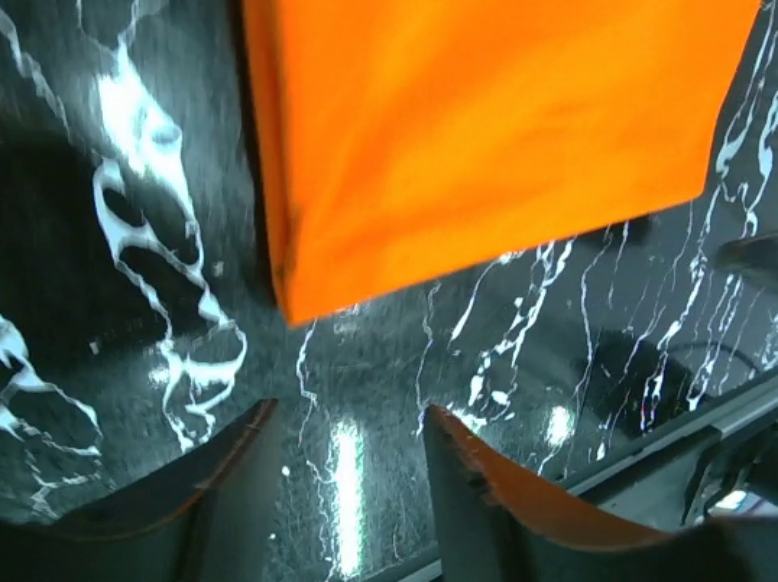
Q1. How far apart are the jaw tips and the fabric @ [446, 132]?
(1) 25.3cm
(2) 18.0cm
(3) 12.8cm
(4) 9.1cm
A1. 4

